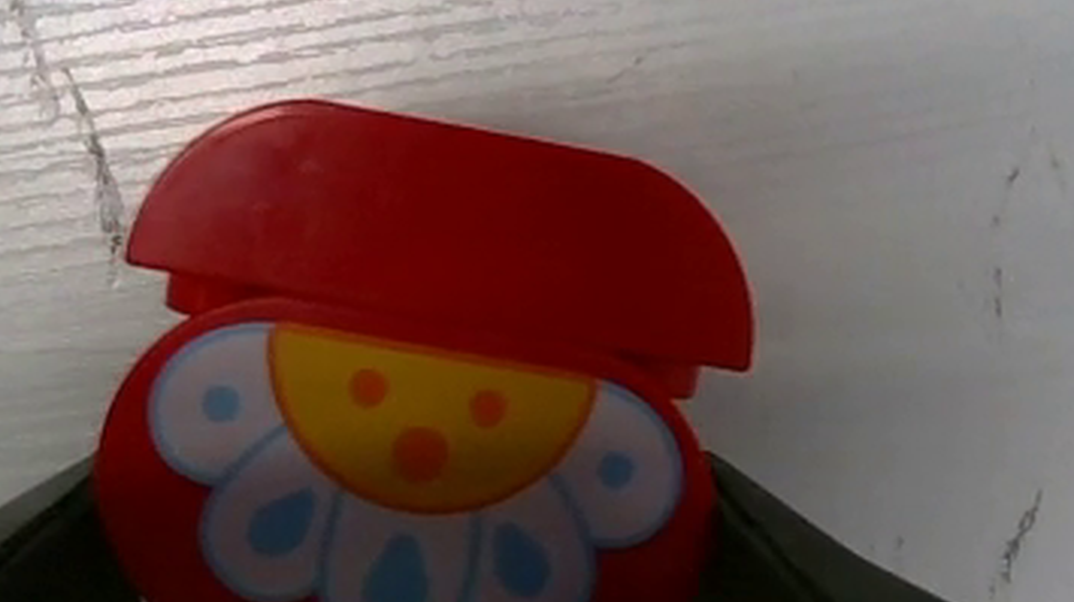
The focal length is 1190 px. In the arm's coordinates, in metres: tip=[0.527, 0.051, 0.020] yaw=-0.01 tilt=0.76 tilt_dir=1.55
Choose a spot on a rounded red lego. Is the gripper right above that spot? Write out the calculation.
Rounded red lego: at (431, 240)
Going straight down, the gripper lands at: (407, 478)
Gap right in the picture ≈ 0.003 m
Gap up in the picture ≈ 0.031 m
Picture right, in the arm's axes = (cos(yaw), sin(yaw)) = (cos(-0.01), sin(-0.01)) = (1.000, -0.010)
Picture up, in the arm's axes = (-sin(yaw), cos(yaw)) = (0.010, 1.000)
Move = gap right × picture right + gap up × picture up = 0.003 × (1.000, -0.010) + 0.031 × (0.010, 1.000) = (0.003, 0.031) m
Target = tip + move = (0.527, 0.051) + (0.003, 0.031) = (0.530, 0.082) m
Distance to move = √(0.003² + 0.031²) = 0.031 m
Lined up (within 0.02 m)? 0.031 ≥ 0.02, so no
